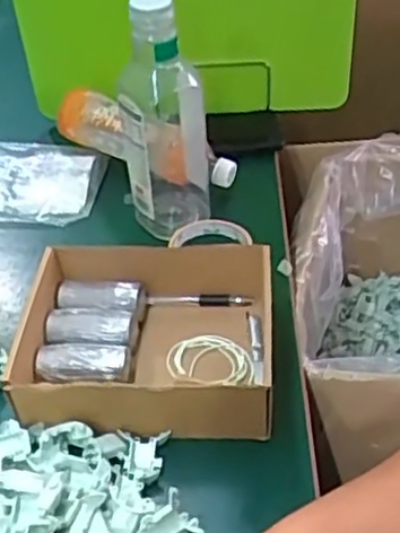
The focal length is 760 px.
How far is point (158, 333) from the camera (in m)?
0.646
